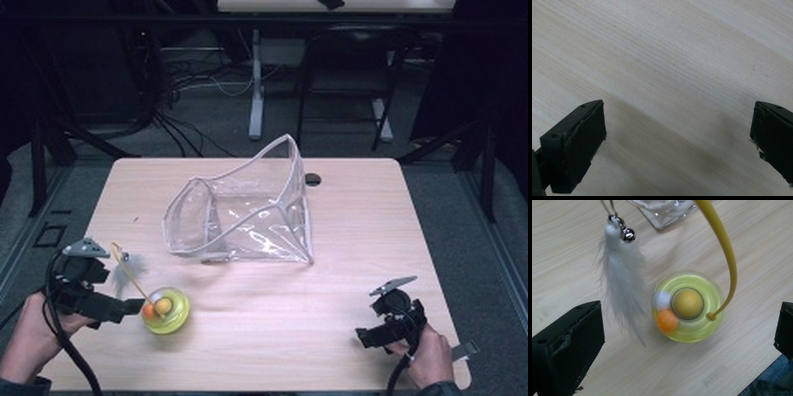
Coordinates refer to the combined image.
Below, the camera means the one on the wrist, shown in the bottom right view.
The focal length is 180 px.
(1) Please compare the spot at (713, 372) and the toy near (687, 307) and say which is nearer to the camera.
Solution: the toy near (687, 307)
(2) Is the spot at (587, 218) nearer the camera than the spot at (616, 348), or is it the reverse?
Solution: the spot at (616, 348)
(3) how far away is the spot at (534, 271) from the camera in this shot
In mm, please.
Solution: 264mm
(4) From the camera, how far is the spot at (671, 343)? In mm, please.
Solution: 243mm
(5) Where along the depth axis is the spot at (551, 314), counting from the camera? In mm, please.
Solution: 248mm
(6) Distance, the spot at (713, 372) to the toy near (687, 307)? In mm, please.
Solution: 108mm
